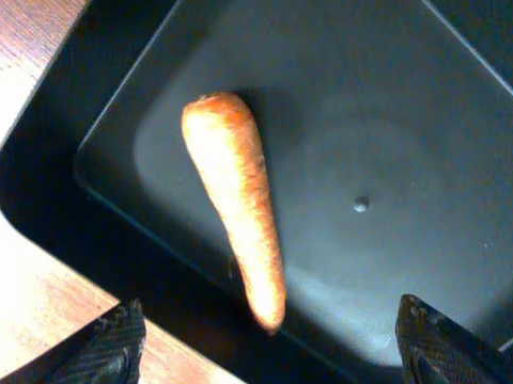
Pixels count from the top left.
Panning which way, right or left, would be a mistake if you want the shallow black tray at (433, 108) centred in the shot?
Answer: left
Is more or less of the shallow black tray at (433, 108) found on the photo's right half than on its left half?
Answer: more
